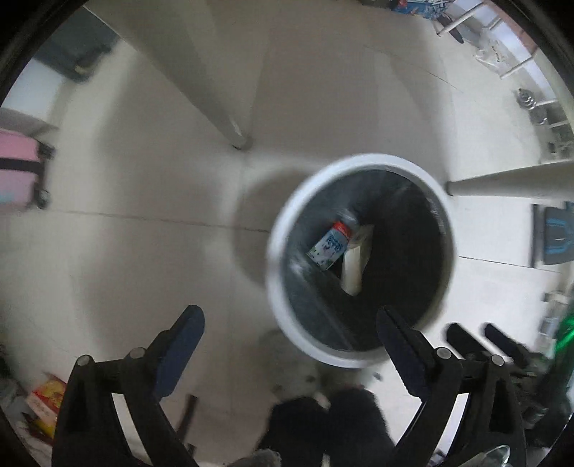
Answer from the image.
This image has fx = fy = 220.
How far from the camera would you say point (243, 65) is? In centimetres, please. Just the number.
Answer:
46.2
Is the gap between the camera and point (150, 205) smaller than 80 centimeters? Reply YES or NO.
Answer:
YES
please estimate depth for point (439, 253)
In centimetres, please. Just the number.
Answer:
24.7
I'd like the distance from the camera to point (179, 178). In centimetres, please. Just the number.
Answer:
48.1
